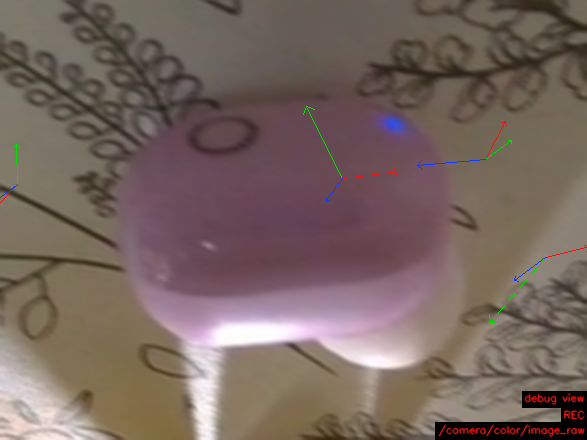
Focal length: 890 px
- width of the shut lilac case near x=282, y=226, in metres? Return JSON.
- {"result_m": 0.021}
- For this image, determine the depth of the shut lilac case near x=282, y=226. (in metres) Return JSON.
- {"result_m": 0.053}
